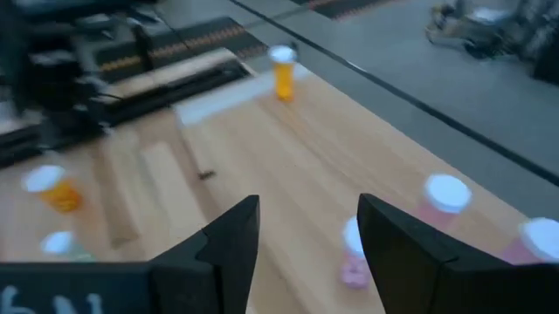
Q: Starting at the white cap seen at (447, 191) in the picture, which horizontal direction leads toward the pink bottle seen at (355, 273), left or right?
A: left
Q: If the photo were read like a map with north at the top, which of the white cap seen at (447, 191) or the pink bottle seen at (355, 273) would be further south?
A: the pink bottle
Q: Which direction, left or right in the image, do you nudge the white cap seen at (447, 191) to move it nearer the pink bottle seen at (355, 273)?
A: left
